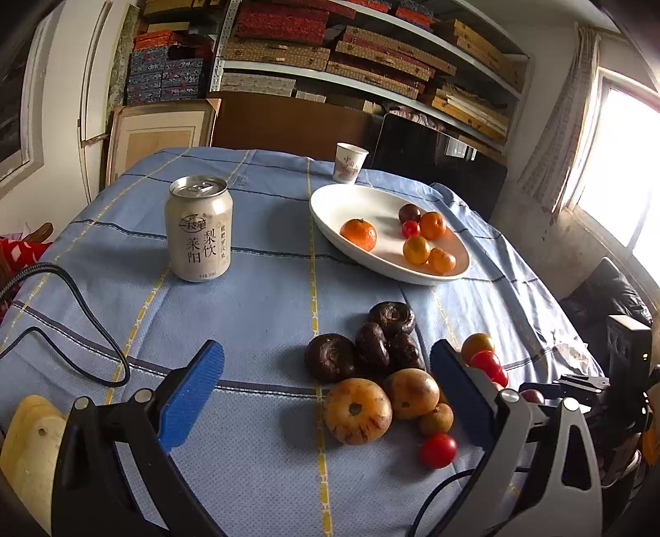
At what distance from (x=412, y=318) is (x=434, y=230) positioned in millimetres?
219

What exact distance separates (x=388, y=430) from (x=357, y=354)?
66mm

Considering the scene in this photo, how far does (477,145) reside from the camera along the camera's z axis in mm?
1289

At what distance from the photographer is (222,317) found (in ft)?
0.678

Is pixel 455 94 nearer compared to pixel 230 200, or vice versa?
pixel 230 200

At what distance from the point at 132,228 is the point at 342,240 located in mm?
275

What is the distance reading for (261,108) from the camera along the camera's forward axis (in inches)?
42.49

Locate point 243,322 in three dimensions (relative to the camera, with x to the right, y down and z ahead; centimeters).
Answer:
(-7.2, 4.4, 20.8)

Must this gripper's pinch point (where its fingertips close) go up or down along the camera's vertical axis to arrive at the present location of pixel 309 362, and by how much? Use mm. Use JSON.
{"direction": "down", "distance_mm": 33}

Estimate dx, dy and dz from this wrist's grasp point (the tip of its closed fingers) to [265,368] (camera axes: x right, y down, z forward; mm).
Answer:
(-46, 39, 50)

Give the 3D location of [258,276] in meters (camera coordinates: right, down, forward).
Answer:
(-0.071, 0.004, 0.257)

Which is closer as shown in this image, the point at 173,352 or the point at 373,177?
the point at 173,352

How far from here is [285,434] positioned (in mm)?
143

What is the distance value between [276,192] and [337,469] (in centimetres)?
41.5

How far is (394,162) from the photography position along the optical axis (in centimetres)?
125.5

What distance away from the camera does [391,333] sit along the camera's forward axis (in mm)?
220

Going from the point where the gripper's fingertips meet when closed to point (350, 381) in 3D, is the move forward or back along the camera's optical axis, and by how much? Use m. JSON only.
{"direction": "forward", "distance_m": 0.027}

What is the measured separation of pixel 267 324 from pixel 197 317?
6.3 centimetres

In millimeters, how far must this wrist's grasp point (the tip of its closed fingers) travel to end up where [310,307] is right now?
112

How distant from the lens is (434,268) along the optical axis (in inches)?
12.58

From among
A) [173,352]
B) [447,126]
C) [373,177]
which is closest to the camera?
[173,352]

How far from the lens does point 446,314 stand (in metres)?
0.283

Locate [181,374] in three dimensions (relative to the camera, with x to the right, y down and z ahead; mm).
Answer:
(-53, 37, 76)

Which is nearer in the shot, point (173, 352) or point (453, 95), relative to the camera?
point (173, 352)

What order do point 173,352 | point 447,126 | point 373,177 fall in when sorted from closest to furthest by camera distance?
point 173,352
point 373,177
point 447,126

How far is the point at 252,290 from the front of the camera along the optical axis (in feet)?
0.786

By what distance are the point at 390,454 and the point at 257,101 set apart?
4.645ft
